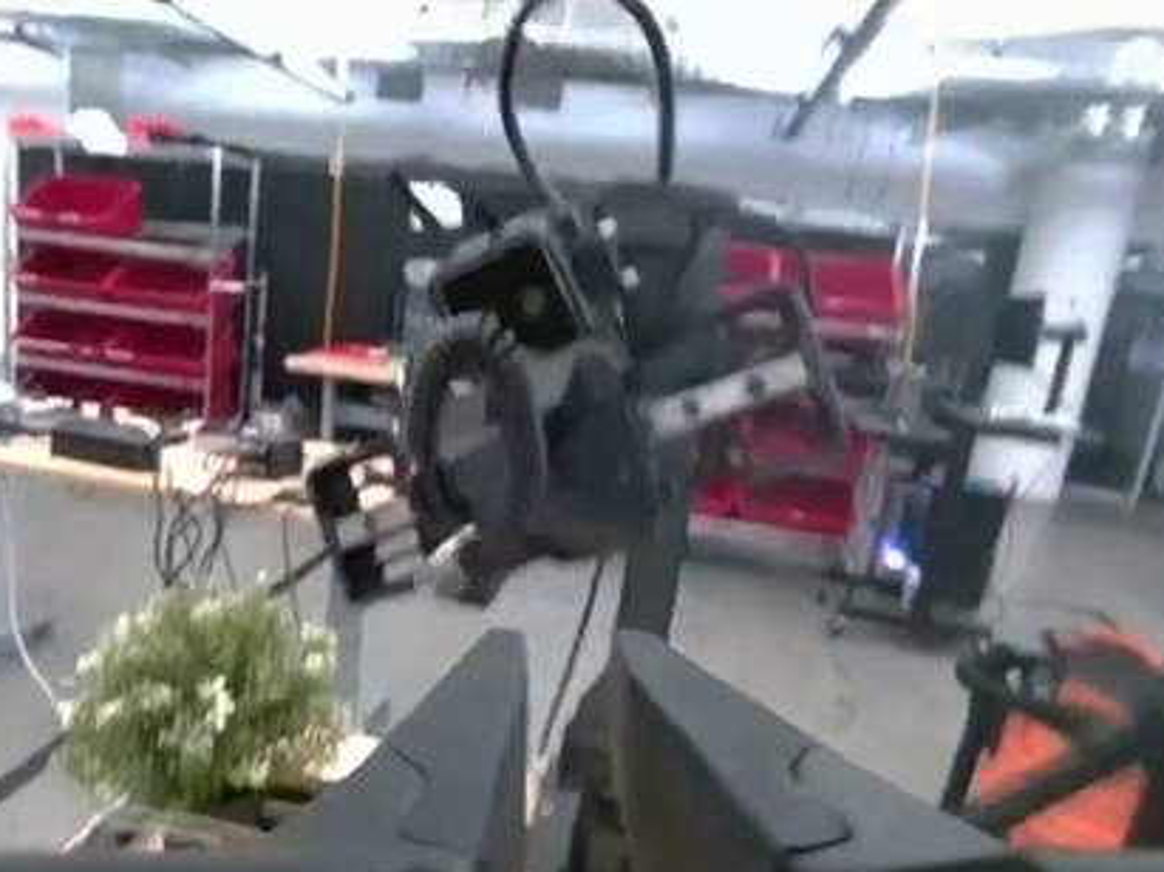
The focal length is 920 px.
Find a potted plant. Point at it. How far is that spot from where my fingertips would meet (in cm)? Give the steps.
Where the fingertips would meet: at (574, 678), depth ≈ 11.0 cm
Potted plant: at (208, 723), depth ≈ 59.3 cm
Ahead = object depth − fingertip depth = 59.3 − 11.0 = 48.3 cm
Right of the fingertips ≈ -19.2 cm
Down from the fingertips ≈ 11.4 cm
Total distance = √(ahead² + right² + down²) = √(48.3² + (-19.2)² + 11.4²) = 53.2 cm
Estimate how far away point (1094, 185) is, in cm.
441.3
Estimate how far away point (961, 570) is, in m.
3.751
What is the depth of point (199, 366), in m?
4.737
